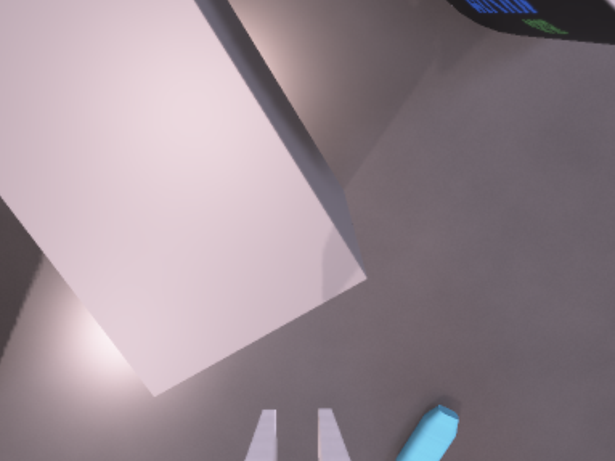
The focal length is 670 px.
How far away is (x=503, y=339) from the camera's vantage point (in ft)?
0.768

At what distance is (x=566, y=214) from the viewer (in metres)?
0.220

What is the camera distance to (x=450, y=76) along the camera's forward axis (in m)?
0.206

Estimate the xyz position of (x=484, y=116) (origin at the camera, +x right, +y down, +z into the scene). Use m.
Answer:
(0.055, -0.036, 0.210)

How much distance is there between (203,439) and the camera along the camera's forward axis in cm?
24.5

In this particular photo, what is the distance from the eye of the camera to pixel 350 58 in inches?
8.01

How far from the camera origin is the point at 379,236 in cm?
22.2

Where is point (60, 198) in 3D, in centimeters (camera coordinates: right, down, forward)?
(-5.2, -0.7, 13.8)

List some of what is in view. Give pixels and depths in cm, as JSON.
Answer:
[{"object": "plug", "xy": [426, 447], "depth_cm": 23.8}, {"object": "block", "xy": [85, 76], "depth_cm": 13.1}]

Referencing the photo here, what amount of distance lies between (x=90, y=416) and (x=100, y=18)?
0.162 metres

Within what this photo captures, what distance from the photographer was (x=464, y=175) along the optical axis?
0.216 m

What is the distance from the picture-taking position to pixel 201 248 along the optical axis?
0.142 m
